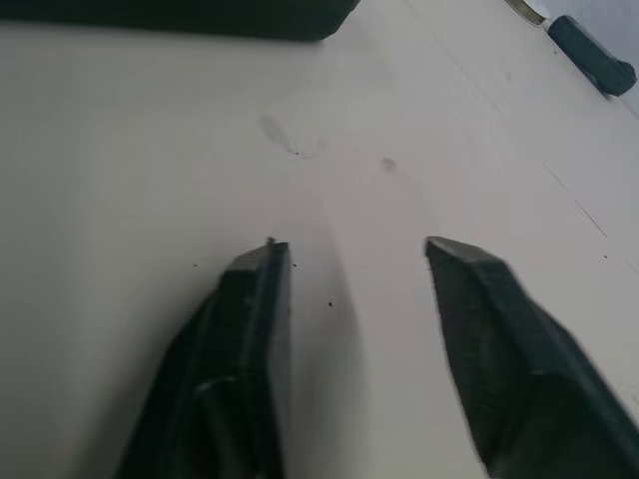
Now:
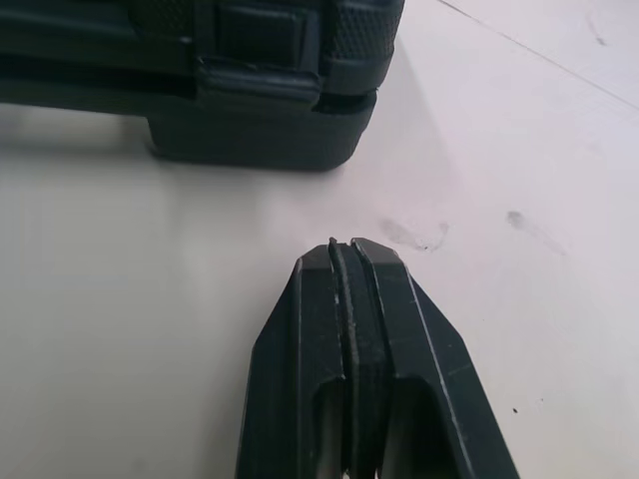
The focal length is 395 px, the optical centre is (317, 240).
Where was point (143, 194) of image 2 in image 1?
out of view
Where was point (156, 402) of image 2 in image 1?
out of view
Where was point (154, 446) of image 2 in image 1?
out of view
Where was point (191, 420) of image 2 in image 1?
out of view
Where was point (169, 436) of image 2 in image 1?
out of view
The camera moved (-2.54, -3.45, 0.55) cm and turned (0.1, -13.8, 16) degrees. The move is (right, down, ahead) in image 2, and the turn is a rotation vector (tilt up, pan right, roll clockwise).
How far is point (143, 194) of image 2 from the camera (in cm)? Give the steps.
Same point in image 1: out of view, so can't triangulate
Estimated depth ≈ 11.5 cm
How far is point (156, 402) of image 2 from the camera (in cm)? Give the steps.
Same point in image 1: out of view, so can't triangulate
Estimated depth ≈ 8.6 cm
